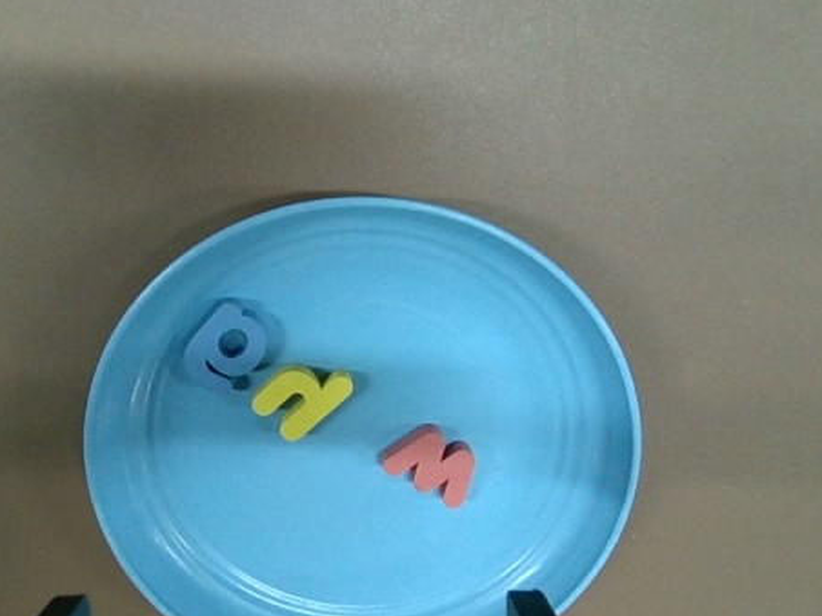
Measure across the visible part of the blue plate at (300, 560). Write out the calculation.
True span ~ 19.4 cm
Opposite edges: (86, 442), (639, 442)
Span in the image = 639 - 86 = 553 px
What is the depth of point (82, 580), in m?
0.296
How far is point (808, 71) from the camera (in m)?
0.226
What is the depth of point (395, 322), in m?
0.252
